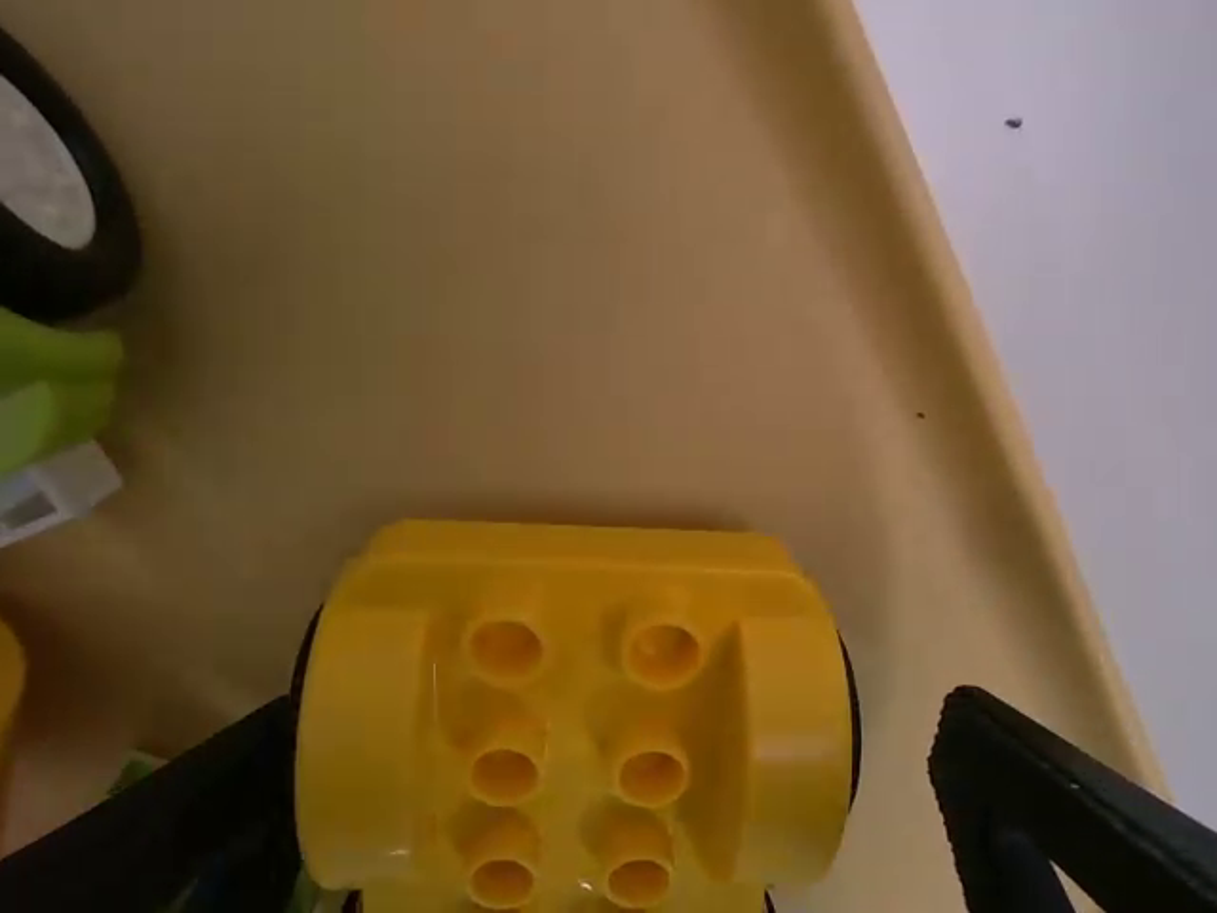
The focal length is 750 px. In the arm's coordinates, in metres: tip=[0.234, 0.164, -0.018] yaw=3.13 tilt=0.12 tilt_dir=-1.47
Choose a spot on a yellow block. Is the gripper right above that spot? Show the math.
Yellow block: pixel (580, 714)
Going straight down, the gripper lands at: (628, 733)
Gap right in the picture: about -0.005 m
Gap up in the picture: about 0.011 m
Picture right, in the arm's axes = (cos(yaw), sin(yaw)) = (cos(3.13), sin(3.13)) = (-1.000, 0.012)
Picture up, in the arm's axes = (-sin(yaw), cos(yaw)) = (-0.012, -1.000)
Move = gap right * picture right + gap up * picture up = -0.005 * (-1.000, 0.012) + 0.011 * (-0.012, -1.000) = (0.005, -0.011) m
Target = tip + move = (0.234, 0.164) + (0.005, -0.011) = (0.239, 0.153) m
Length of the move = sqrt(0.005^2 + (-0.011)^2) = 0.012 m
Lined up (within 0.02 m)? 0.012 < 0.02, so yes
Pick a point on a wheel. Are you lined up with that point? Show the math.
Wheel: pixel (42, 191)
Going straight down, the gripper lands at: (628, 733)
Gap right in the picture: about -0.052 m
Gap up in the picture: about 0.065 m
Picture right, in the arm's axes = (cos(yaw), sin(yaw)) = (cos(3.13), sin(3.13)) = (-1.000, 0.012)
Picture up, in the arm's axes = (-sin(yaw), cos(yaw)) = (-0.012, -1.000)
Move = gap right * picture right + gap up * picture up = -0.052 * (-1.000, 0.012) + 0.065 * (-0.012, -1.000) = (0.051, -0.066) m
Target = tip + move = (0.234, 0.164) + (0.051, -0.066) = (0.285, 0.098) m
Length of the move = sqrt(0.051^2 + (-0.066)^2) = 0.083 m
Lined up (within 0.02 m)? 0.083 >= 0.02, so no
